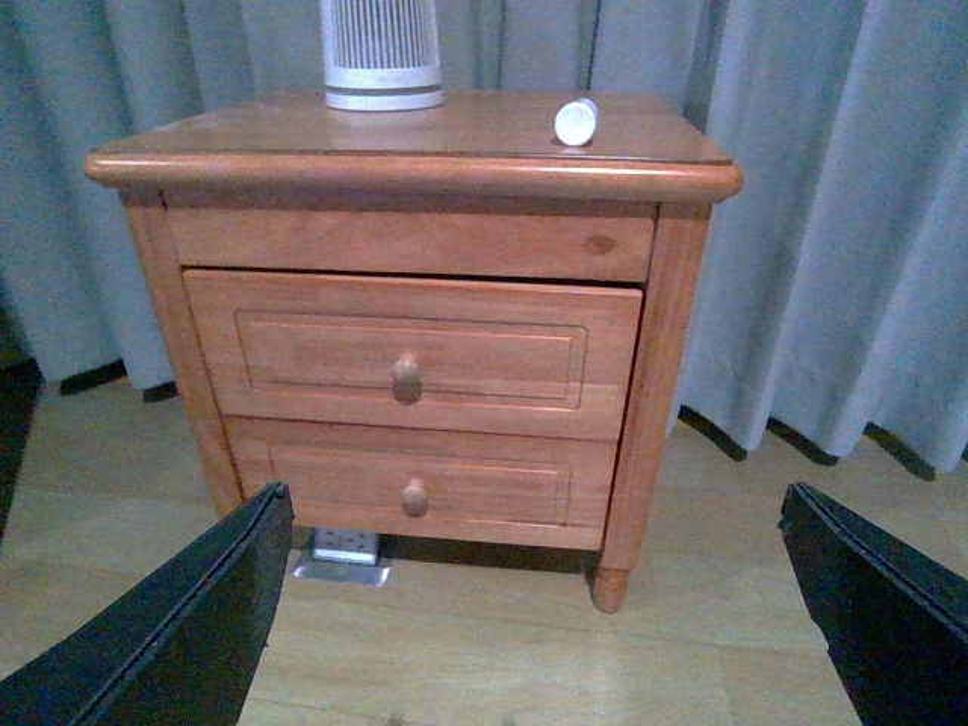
* **viewer distance to the socket strip:** 71.5cm
* **estimated width of the small white cylinder:** 3.0cm
* **which farther the small white cylinder vs the drawer:** the drawer
